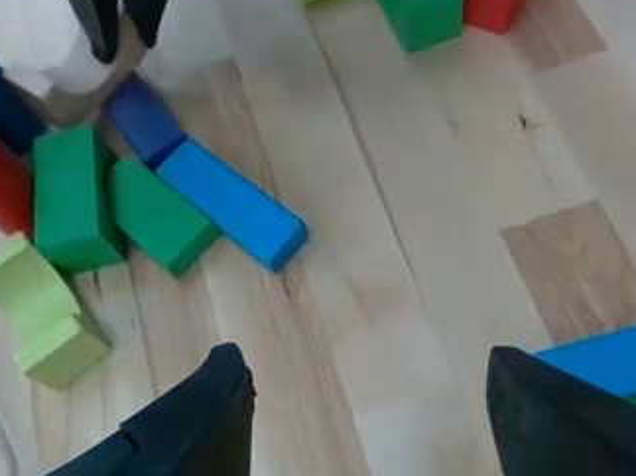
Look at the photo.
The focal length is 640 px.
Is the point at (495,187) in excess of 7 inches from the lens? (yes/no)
yes
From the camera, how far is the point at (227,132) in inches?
12.9 inches
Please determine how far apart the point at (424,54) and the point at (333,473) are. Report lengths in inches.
8.3 inches
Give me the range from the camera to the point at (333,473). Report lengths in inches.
9.8 inches
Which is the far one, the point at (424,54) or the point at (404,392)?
the point at (424,54)
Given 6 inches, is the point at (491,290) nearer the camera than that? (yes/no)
no
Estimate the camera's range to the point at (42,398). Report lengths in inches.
10.9 inches
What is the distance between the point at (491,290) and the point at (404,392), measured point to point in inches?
2.3 inches
